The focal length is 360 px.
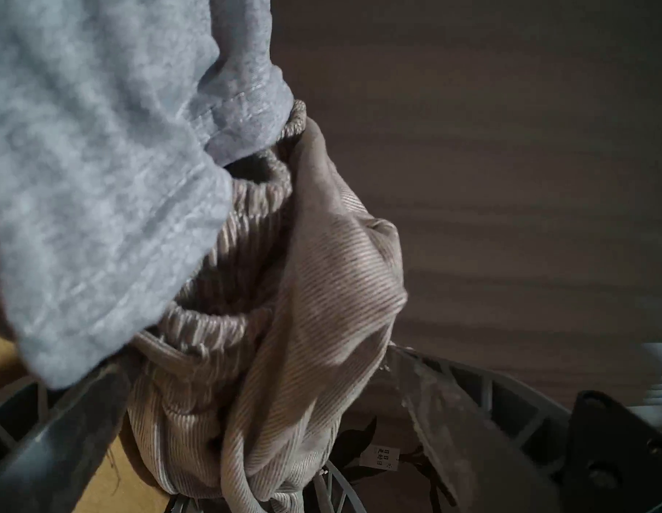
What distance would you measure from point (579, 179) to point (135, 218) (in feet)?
3.375

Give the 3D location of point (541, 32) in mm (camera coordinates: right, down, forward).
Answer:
(445, -454, 680)

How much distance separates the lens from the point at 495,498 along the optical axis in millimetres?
68

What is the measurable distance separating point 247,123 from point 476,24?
795mm

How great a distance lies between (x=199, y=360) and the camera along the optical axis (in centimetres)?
8.9

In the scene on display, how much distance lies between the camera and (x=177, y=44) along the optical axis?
66 millimetres

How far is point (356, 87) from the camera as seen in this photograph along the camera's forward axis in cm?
77.4

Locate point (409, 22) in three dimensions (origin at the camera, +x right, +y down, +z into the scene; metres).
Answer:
(0.169, -0.475, 0.695)

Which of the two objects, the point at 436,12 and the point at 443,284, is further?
the point at 443,284

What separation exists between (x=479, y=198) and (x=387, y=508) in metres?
0.981

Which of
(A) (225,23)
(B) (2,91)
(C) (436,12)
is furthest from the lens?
(C) (436,12)

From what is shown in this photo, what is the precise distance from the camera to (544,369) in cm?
121.6

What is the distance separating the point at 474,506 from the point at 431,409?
24 mm

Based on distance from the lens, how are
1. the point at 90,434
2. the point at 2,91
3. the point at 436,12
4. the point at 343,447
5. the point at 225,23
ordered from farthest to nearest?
the point at 343,447 > the point at 436,12 > the point at 225,23 > the point at 90,434 > the point at 2,91

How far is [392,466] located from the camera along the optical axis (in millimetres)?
1130

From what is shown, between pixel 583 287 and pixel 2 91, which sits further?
pixel 583 287

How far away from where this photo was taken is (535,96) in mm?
753

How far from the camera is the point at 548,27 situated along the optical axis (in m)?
0.670

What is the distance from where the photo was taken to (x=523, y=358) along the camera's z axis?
1.195 meters

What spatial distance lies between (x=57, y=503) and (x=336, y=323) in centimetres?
7.4

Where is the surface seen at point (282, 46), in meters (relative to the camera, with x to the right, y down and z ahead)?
(-0.095, -0.457, 0.734)

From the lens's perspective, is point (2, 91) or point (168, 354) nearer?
point (2, 91)

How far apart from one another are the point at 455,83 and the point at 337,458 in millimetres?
1122
